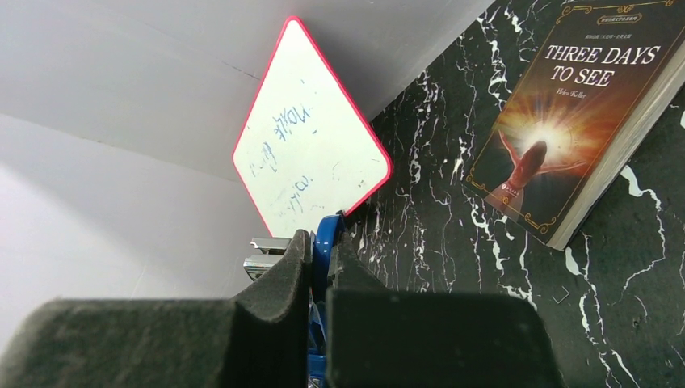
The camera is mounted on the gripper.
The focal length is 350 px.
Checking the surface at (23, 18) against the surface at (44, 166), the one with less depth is the surface at (23, 18).
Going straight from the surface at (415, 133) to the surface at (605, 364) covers 37.7 centimeters.
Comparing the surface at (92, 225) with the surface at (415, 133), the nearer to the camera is the surface at (415, 133).
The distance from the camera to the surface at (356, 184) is 53.2 centimeters.
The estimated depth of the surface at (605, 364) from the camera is 24.4 centimeters.
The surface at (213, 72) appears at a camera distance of 66.1 centimeters.
